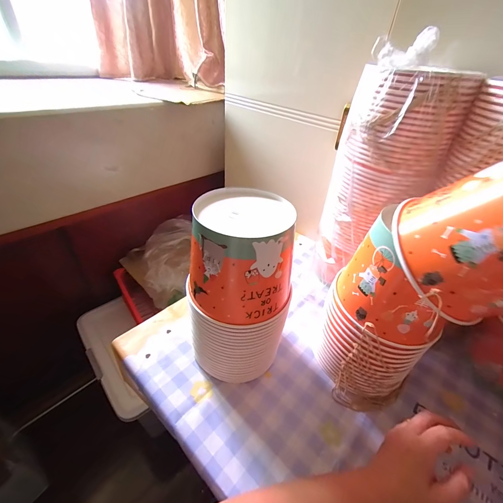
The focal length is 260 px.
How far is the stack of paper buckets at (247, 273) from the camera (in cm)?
40.0
